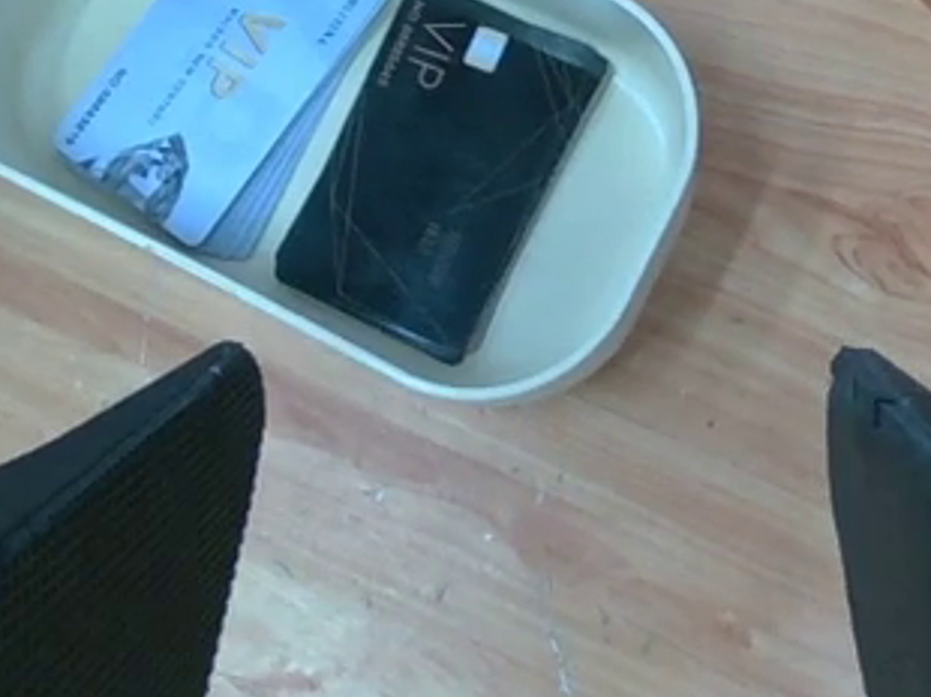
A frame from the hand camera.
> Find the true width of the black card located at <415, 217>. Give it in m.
Roughly 0.054 m.
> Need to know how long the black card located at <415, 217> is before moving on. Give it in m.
I'd put the black card located at <415, 217> at 0.086 m.
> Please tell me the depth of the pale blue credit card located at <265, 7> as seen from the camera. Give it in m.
0.345 m from the camera.
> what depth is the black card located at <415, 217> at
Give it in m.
Maybe 0.328 m.
